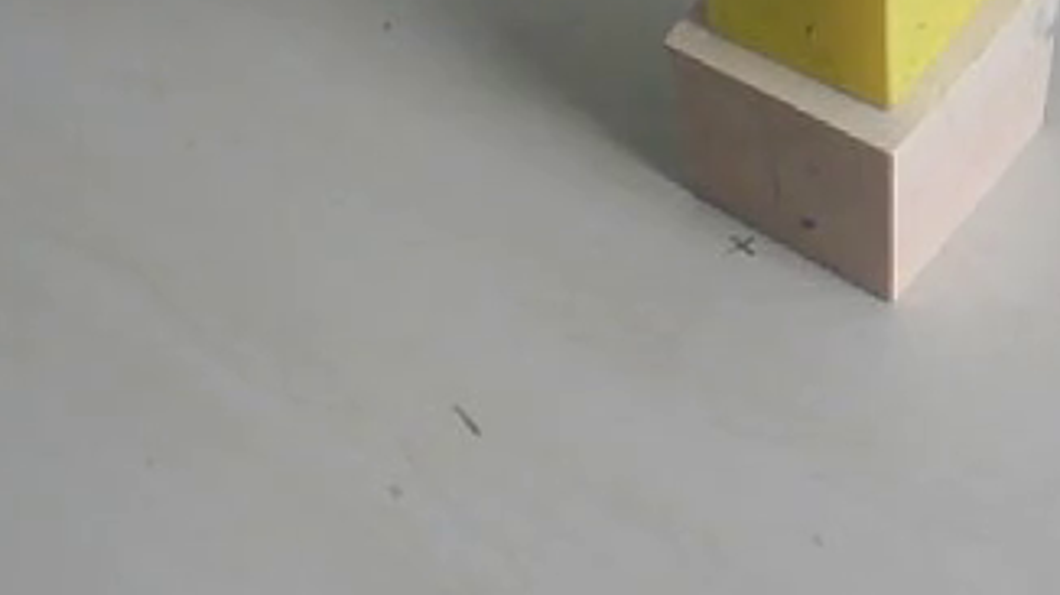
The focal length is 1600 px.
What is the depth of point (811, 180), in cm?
47.2
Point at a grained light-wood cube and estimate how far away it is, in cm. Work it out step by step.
Location: (853, 186)
Endpoints: (688, 180), (1044, 104)
Apparent size = √((1044 − 688)² + (180 − 104)²) = 364 px
Physical size ≈ 11.1 cm
Depth = focal length × physical size ÷ apparent size = 1600 × 11.1 ÷ 364 = 48.8 cm
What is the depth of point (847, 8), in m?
0.413
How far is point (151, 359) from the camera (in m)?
0.548
